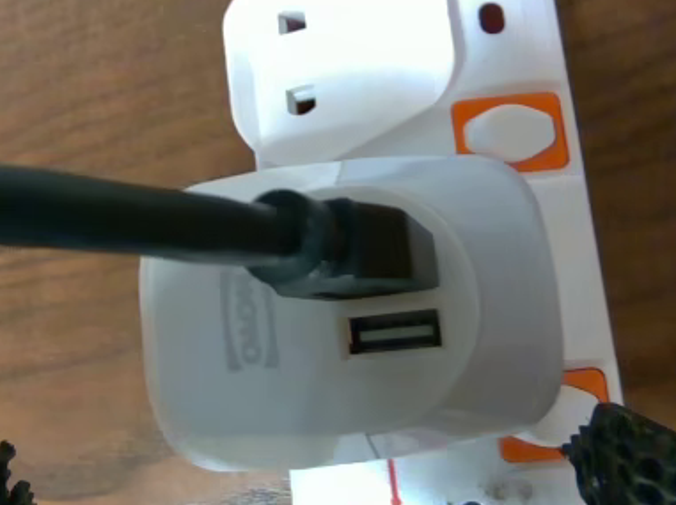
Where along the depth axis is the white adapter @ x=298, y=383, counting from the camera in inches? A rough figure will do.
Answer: About 3 inches
